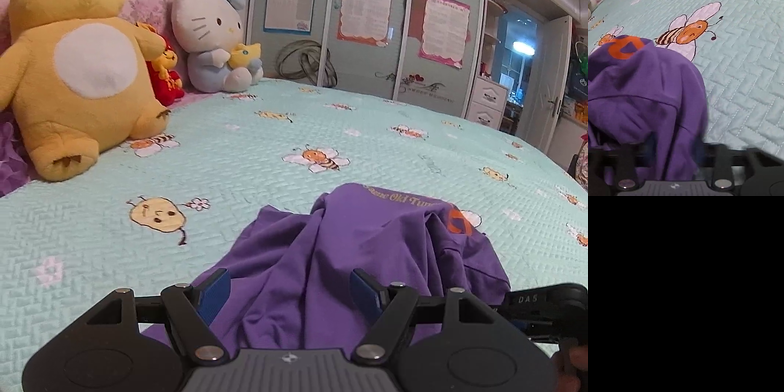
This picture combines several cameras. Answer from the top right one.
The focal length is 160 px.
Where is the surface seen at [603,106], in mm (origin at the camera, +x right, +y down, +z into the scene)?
(-73, 7, 131)

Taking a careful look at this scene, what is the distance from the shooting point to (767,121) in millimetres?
146

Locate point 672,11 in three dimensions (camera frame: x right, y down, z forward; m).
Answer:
(-0.030, -0.213, 0.360)

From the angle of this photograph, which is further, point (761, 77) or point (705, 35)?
point (705, 35)

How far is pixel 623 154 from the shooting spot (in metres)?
0.079

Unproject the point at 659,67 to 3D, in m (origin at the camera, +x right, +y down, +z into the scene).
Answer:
(-0.023, -0.027, 0.140)

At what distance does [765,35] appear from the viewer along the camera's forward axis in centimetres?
20.4

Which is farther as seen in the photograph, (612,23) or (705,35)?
(612,23)

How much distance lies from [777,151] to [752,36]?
164 millimetres

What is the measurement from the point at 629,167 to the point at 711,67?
0.176 meters

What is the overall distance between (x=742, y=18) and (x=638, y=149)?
0.258 m

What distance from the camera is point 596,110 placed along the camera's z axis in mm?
130

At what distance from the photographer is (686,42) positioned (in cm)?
26.5

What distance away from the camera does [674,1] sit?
0.392 m

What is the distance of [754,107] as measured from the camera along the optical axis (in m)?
0.160

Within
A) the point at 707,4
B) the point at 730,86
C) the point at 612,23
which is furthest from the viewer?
the point at 612,23

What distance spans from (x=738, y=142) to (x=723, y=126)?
0.97 inches

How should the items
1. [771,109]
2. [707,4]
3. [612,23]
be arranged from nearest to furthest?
[771,109] < [707,4] < [612,23]

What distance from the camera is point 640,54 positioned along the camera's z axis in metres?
0.142

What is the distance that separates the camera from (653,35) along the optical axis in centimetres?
32.9

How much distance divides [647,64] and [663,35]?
0.653 ft

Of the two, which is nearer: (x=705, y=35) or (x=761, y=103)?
(x=761, y=103)

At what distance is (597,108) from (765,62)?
193mm
